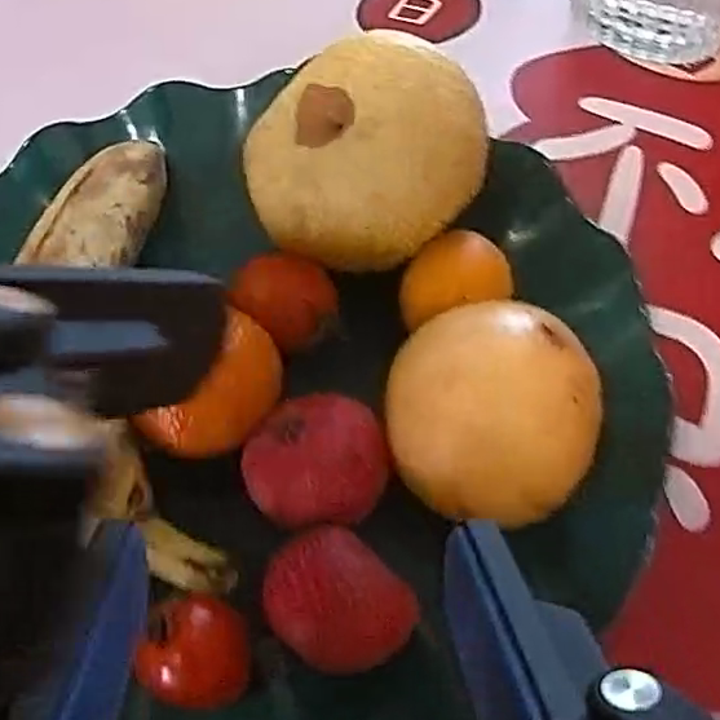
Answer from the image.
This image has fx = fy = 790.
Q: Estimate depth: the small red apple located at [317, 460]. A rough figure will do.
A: About 180 millimetres.
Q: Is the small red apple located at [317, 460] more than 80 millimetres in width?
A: Nope.
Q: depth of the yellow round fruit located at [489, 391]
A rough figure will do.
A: About 168 millimetres.
